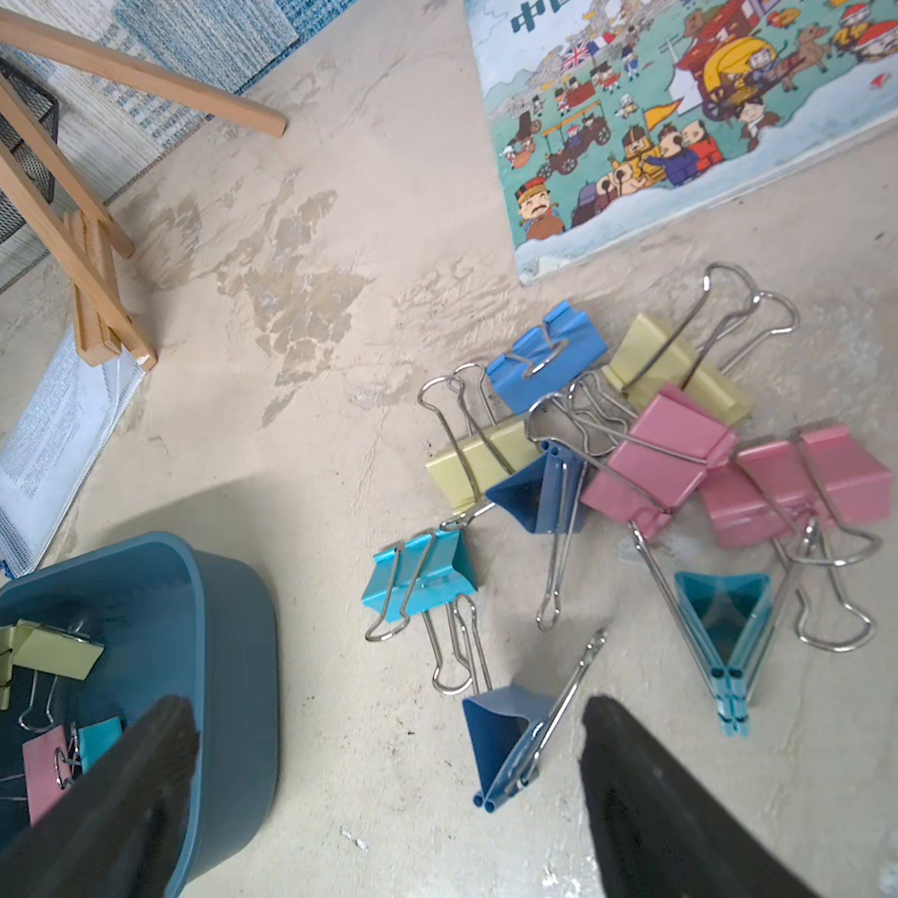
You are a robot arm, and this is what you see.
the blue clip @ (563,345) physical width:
1.3 inches
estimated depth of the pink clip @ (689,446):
7.5 inches
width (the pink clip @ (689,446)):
1.3 inches
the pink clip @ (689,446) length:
2.0 inches
